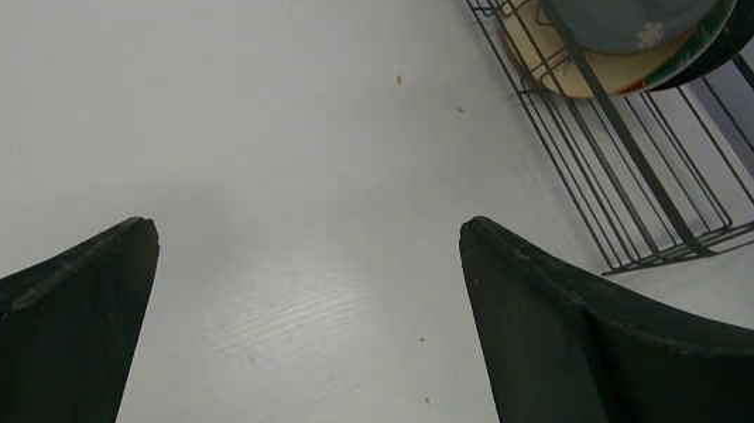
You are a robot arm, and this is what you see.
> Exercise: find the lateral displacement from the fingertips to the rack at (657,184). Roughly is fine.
26 cm right.
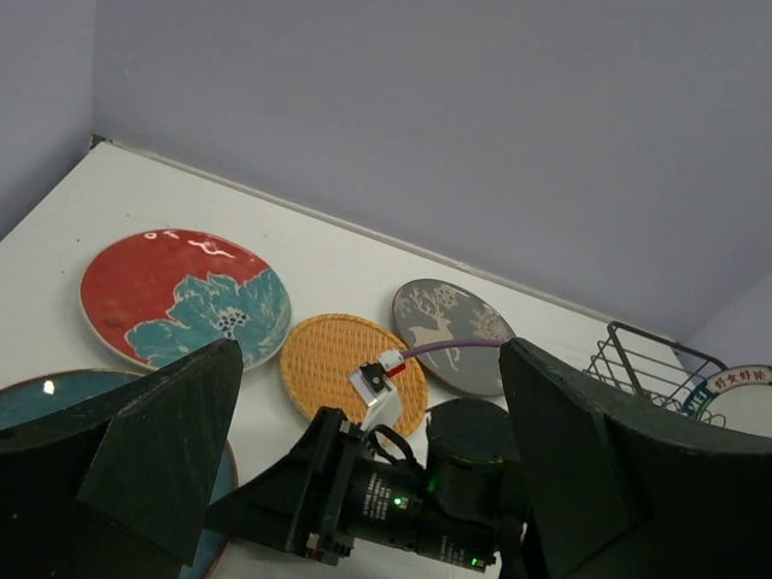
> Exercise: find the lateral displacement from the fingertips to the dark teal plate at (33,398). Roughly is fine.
27 cm left.
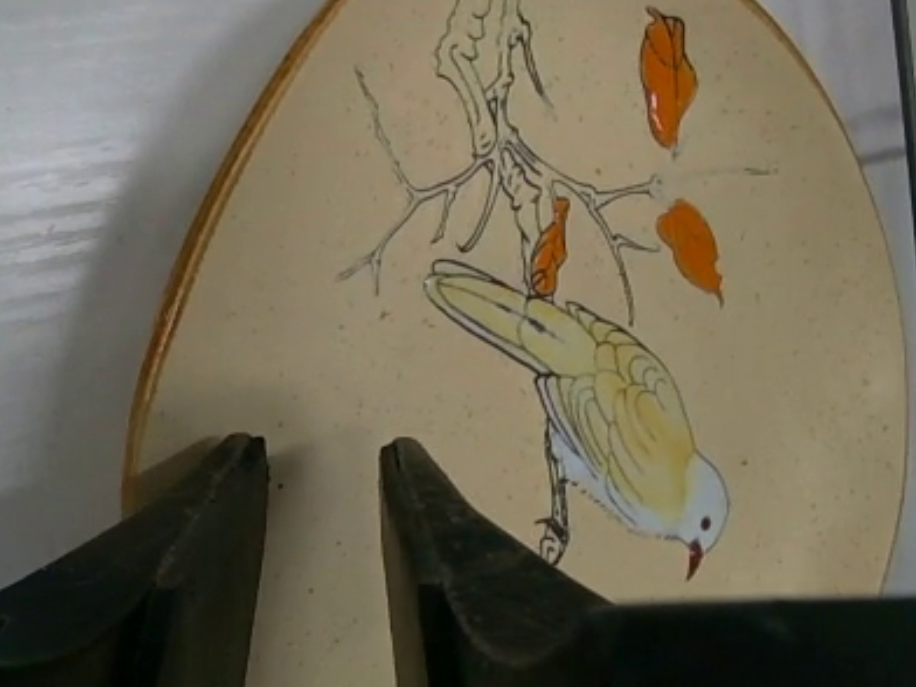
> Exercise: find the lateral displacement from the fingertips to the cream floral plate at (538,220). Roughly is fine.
4 cm right.
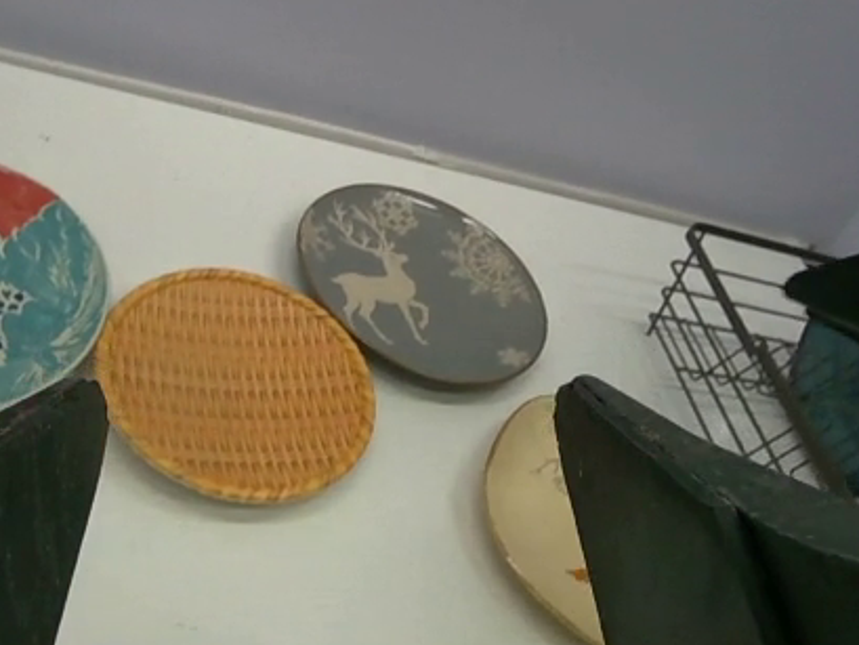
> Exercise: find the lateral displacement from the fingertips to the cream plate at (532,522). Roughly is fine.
11 cm right.
